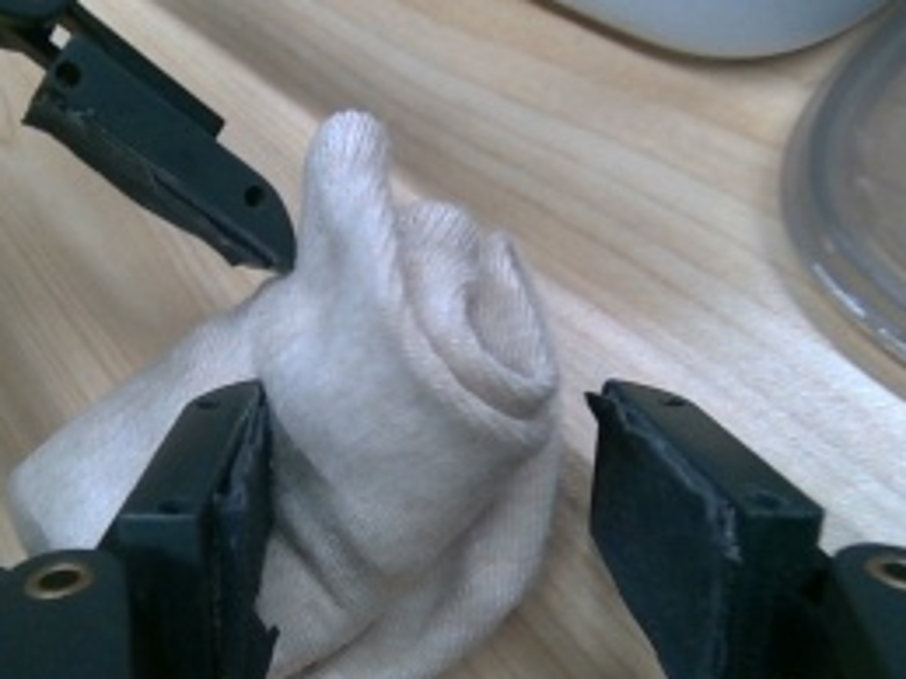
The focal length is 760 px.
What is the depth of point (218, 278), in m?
0.149
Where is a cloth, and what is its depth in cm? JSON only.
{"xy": [390, 341], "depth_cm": 7.4}
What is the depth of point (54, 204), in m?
0.171
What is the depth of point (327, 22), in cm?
16.7
